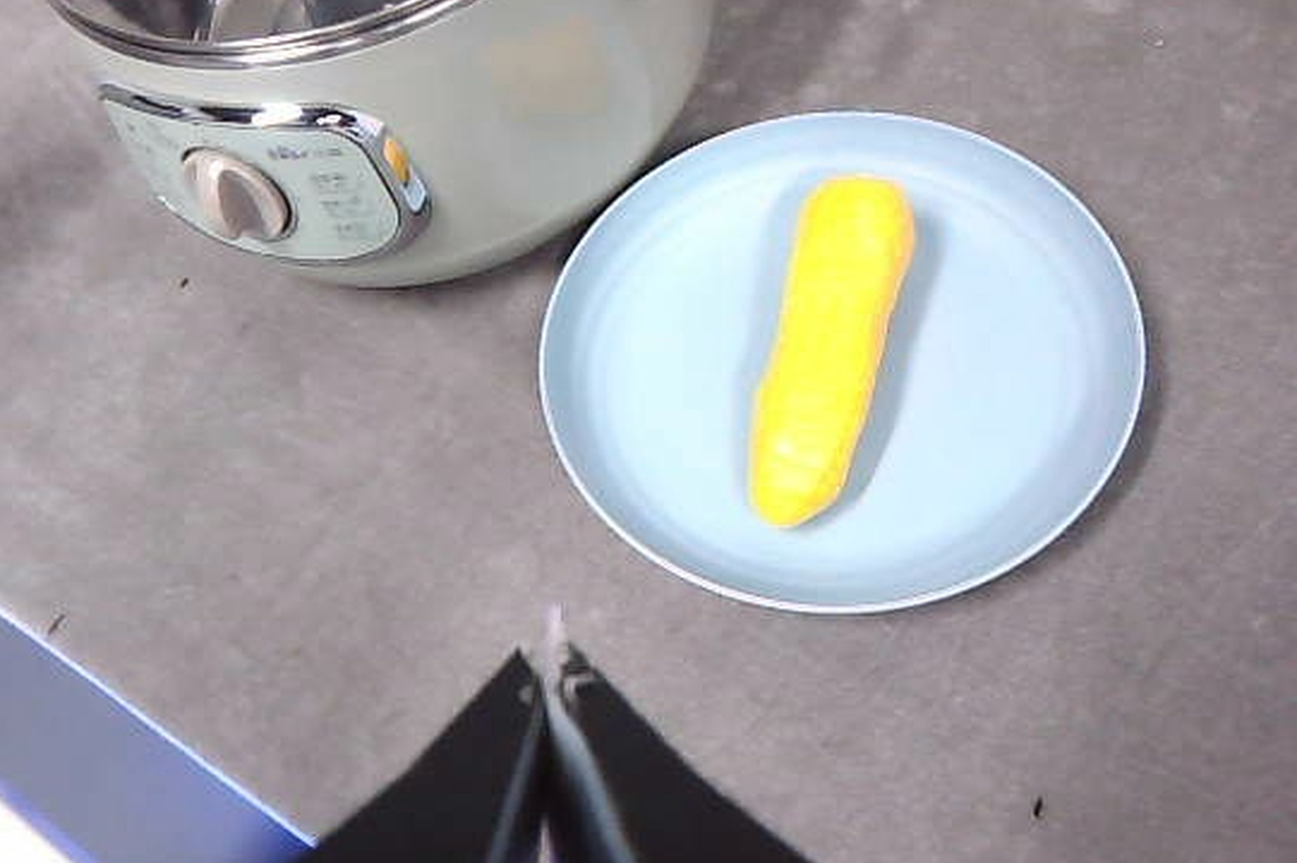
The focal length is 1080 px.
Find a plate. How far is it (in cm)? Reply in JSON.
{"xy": [1034, 351], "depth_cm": 37.2}
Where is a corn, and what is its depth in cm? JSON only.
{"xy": [835, 339], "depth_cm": 35.7}
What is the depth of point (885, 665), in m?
0.34
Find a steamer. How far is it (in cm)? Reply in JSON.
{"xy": [365, 73], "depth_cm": 33.2}
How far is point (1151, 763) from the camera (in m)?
0.32
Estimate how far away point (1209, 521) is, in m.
0.34
